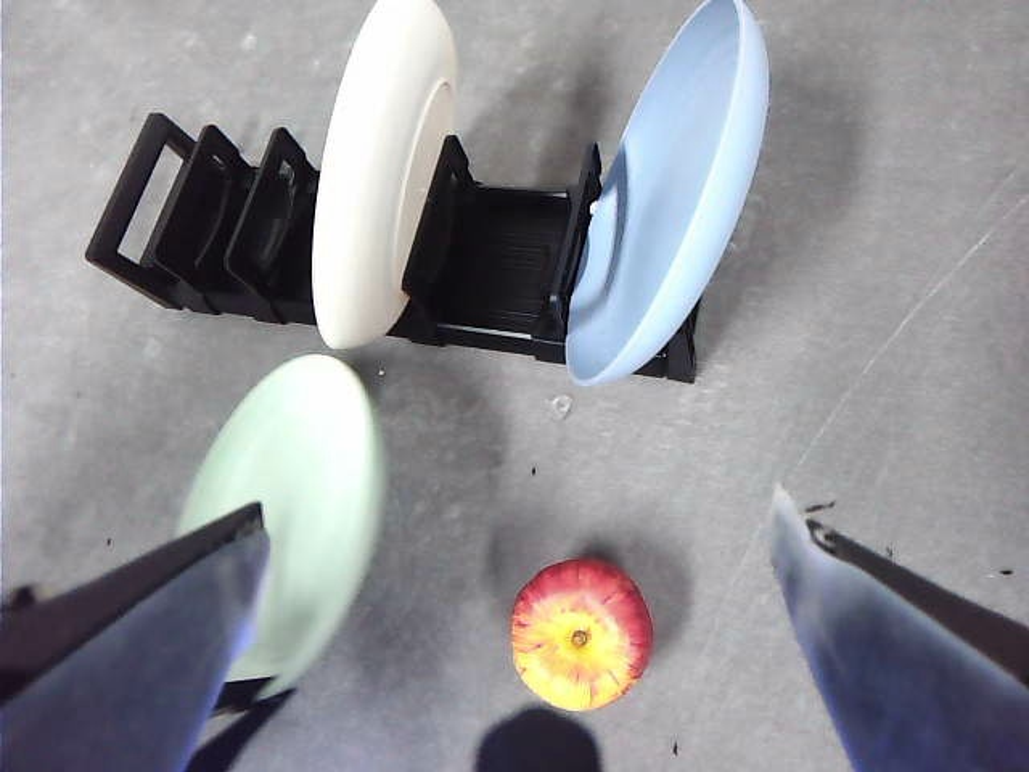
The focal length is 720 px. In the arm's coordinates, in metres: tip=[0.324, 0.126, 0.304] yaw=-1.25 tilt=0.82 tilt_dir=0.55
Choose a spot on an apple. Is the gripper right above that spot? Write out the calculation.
Apple: at (581, 618)
Where the gripper would land: (640, 636)
Error right in the image ≈ -0.027 m
Error up in the image ≈ 0.008 m
Image right, in the arm's axes = (cos(yaw), sin(yaw)) = (cos(-1.25), sin(-1.25)) = (0.315, -0.949)
Image up, in the arm's axes = (-sin(yaw), cos(yaw)) = (0.949, 0.315)
Move = error right × image right + error up × image up = -0.027 × (0.315, -0.949) + 0.008 × (0.949, 0.315) = (-0.001, 0.028) m
Goal = tip + move = (0.324, 0.126) + (-0.001, 0.028) = (0.323, 0.154) m
Length of the move = √((-0.001)² + 0.028²) = 0.028 m
Lined up (within 0.02 m)? 0.028 ≥ 0.02, so no
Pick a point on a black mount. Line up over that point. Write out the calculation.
Black mount: at (491, 272)
Where the gripper would land: (640, 636)
Error right in the image ≈ -0.089 m
Error up in the image ≈ 0.234 m
Image right, in the arm's axes = (cos(yaw), sin(yaw)) = (cos(-1.25), sin(-1.25)) = (0.315, -0.949)
Image up, in the arm's axes = (-sin(yaw), cos(yaw)) = (0.949, 0.315)
Move = error right × image right + error up × image up = -0.089 × (0.315, -0.949) + 0.234 × (0.949, 0.315) = (0.194, 0.158) m
Goal = tip + move = (0.324, 0.126) + (0.194, 0.158) = (0.518, 0.284) m
Length of the move = √(0.194² + 0.158²) = 0.250 m
Lined up before the move (within 0.02 m)? 0.250 ≥ 0.02, so no
